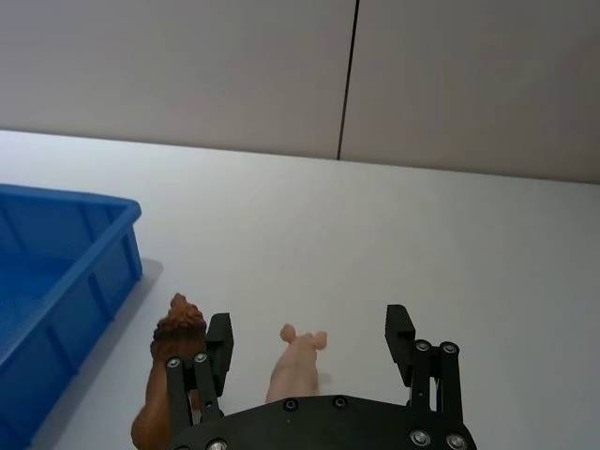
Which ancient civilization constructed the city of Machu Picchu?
Machu Picchu was constructed by the Inca civilization.
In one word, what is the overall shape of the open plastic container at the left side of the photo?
Rectangular
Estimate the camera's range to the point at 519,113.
49.3 cm
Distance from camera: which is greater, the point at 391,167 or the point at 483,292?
the point at 391,167
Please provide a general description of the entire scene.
A black two-fingered gripper is held over a white surface, with a pink pig-like figurine between its fingers and a brown animal figurine near its left finger. A blue plastic bin stands at the left. Behind the surface is a plain, pale wall or panel with a thin dark vertical line.
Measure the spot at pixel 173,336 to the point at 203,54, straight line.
40.4 cm
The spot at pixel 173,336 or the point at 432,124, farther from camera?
the point at 432,124
